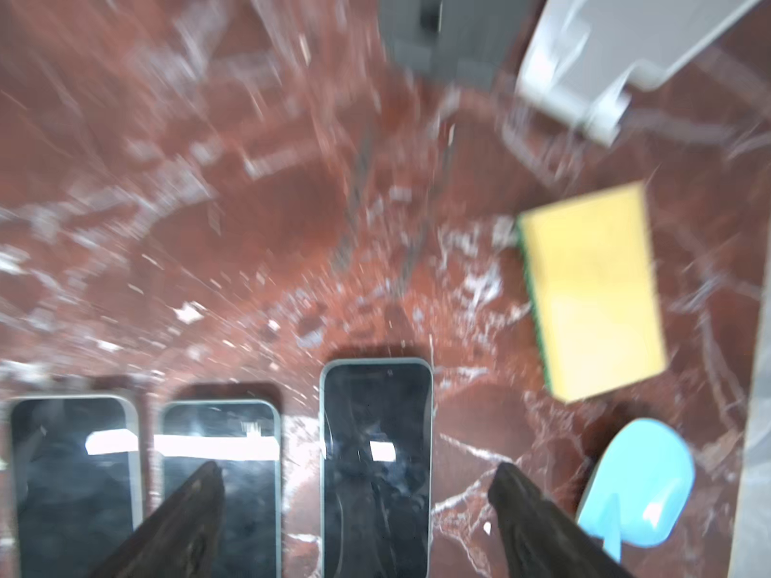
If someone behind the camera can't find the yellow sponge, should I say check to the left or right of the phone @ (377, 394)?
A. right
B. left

A

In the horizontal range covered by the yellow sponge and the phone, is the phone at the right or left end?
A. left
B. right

A

